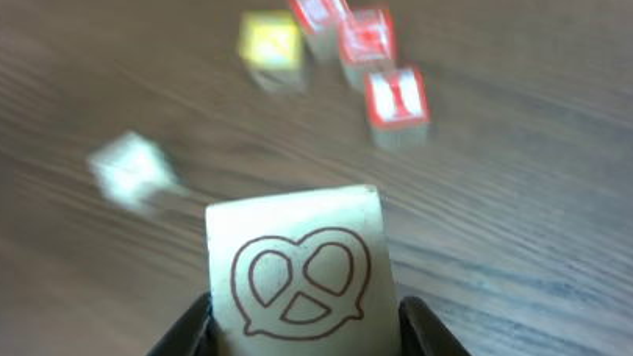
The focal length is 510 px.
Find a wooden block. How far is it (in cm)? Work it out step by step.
Location: (302, 283)
Edges: (211, 296), (390, 272)
Size in the image = sqrt((390 - 211)^2 + (296 - 272)^2) = 181 px
Actual size ≈ 3.1 cm
Distance from the camera = focal length * actual size / size in the image = 510 * 3.1 / 181 = 8.7 cm
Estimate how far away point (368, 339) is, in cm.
8.6
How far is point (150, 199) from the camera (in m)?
0.314
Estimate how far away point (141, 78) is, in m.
0.351
